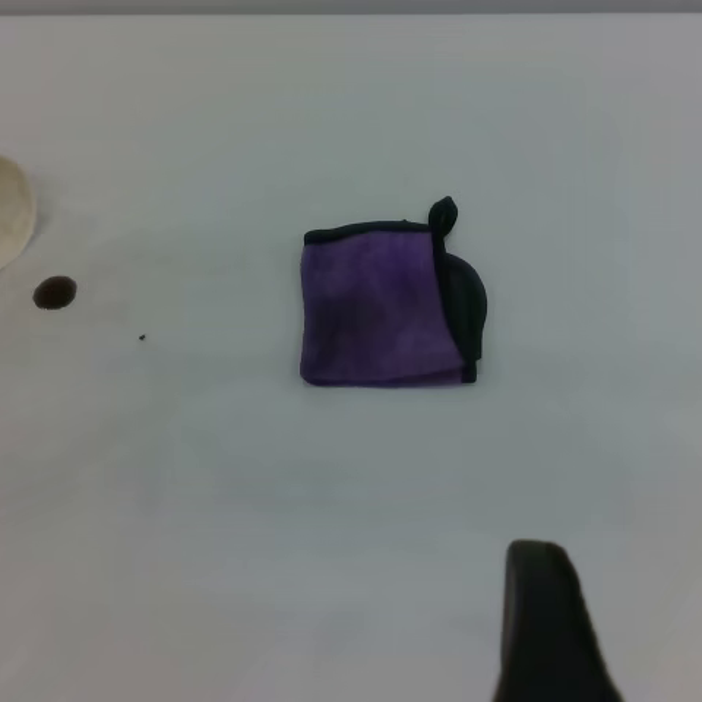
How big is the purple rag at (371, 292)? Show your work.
True size ≈ 12.0 cm
Edge pixels: (303, 292), (484, 292)
Apparent size = 484 - 303 = 181 px
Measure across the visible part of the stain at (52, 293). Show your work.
True size ≈ 2.8 cm
Edge pixels: (34, 293), (75, 293)
Apparent size = 75 - 34 = 41 px
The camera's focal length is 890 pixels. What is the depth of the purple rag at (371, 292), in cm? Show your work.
Depth = focal length * true size / apparent size = 890 * 12.0 / 181 = 59.0 cm
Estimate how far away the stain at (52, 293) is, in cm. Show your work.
Depth = focal length * true size / apparent size = 890 * 2.8 / 41 = 60.8 cm
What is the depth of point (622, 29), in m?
0.73
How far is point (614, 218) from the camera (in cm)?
62.2
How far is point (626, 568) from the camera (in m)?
0.49
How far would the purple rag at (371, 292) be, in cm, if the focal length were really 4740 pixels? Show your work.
Depth = focal length * true size / apparent size = 4740 * 12.0 / 181 = 314.3 cm
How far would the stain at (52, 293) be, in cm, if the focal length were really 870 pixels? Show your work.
Depth = focal length * true size / apparent size = 870 * 2.8 / 41 = 59.4 cm
